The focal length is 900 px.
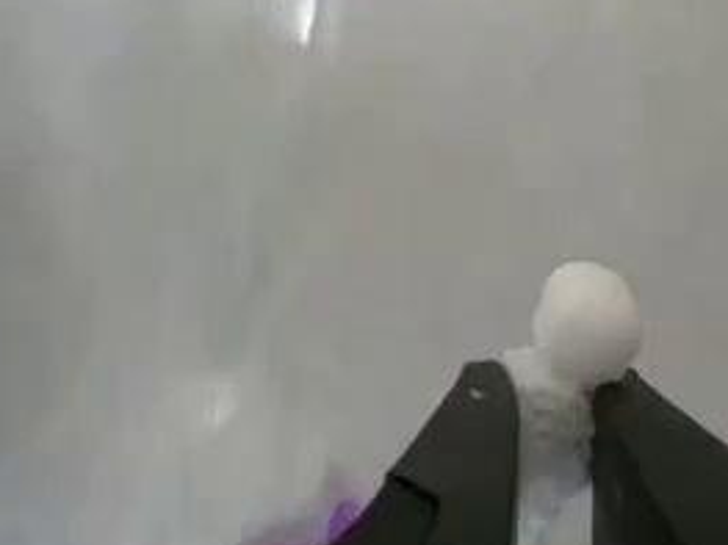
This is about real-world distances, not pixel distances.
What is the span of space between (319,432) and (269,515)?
0.057ft

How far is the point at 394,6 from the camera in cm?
14.9

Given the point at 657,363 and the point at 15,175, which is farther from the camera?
the point at 657,363

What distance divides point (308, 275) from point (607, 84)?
2.49 inches

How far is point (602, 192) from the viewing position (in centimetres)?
16.2

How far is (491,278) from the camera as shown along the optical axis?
0.161 meters

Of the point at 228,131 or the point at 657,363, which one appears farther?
the point at 657,363

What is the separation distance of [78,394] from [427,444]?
0.088 m

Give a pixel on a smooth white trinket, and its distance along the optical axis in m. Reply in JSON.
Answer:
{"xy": [585, 322], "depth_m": 0.100}

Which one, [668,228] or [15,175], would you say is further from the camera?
[668,228]

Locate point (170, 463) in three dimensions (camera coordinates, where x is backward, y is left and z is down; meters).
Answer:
(-0.159, 0.032, 0.033)

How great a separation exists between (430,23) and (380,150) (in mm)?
23

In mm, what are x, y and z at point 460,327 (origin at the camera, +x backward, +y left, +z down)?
(-163, -18, 10)

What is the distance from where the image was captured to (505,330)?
16.4cm

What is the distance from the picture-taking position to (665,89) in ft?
0.523

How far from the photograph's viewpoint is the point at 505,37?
15.3cm

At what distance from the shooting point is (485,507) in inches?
2.78

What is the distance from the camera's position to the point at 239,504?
6.40 inches
